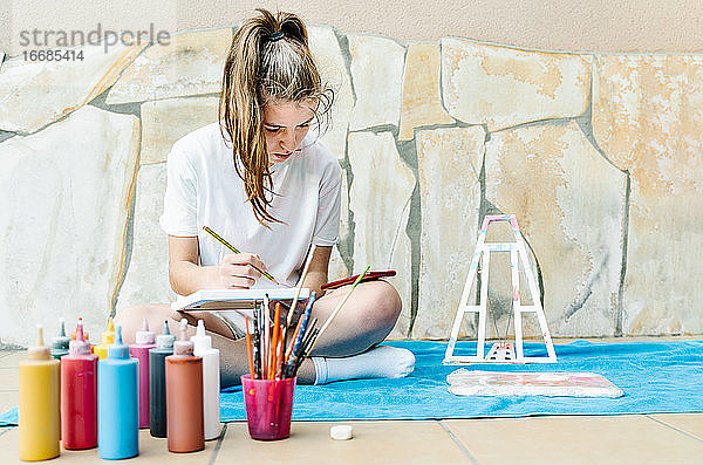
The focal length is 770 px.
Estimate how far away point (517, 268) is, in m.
1.856
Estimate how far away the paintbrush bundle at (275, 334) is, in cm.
109.8
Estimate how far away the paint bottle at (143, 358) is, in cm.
114.1
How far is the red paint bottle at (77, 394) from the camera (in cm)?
102.5
